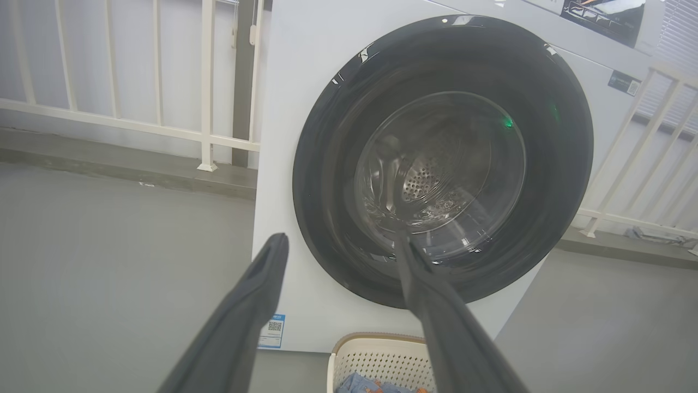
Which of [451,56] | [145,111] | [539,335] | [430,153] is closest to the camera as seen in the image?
[451,56]

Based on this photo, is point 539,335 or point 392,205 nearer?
point 392,205

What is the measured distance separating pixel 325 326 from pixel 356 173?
33.8cm

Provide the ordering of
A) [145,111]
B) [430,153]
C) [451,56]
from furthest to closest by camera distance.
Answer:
[145,111] > [430,153] > [451,56]

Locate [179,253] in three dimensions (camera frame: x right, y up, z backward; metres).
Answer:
(-0.515, -0.192, -0.818)

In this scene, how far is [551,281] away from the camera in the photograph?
1.08 meters

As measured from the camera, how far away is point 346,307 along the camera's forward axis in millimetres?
538

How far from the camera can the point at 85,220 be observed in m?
0.87

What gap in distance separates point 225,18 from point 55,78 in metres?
0.71

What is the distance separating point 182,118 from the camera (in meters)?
1.11

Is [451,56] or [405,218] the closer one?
[451,56]

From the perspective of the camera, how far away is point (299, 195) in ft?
1.30

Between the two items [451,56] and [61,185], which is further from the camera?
[61,185]

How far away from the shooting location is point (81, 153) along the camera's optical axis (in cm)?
110.7

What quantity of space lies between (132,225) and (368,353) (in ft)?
2.89

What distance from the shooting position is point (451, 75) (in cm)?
35.9

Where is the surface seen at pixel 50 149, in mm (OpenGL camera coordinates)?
(-1249, 178, -1070)

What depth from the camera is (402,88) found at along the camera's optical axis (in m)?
0.36

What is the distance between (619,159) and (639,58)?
4.376 feet

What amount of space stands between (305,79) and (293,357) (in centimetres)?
56.4

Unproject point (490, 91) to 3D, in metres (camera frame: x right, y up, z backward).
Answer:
(0.202, 0.141, -0.375)

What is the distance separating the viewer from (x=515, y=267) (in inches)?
18.80

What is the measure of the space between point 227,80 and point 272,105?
2.887ft
